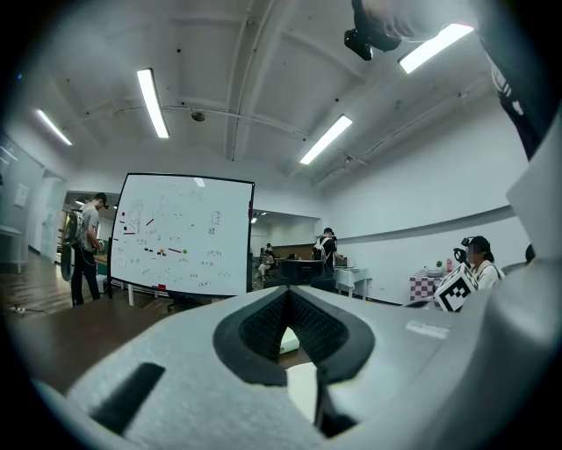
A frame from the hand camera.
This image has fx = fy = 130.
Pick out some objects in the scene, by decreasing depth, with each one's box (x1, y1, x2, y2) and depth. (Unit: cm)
white table: [334, 268, 371, 300]; 223.1 cm
fluorescent ceiling light: [300, 115, 352, 164]; 148.0 cm

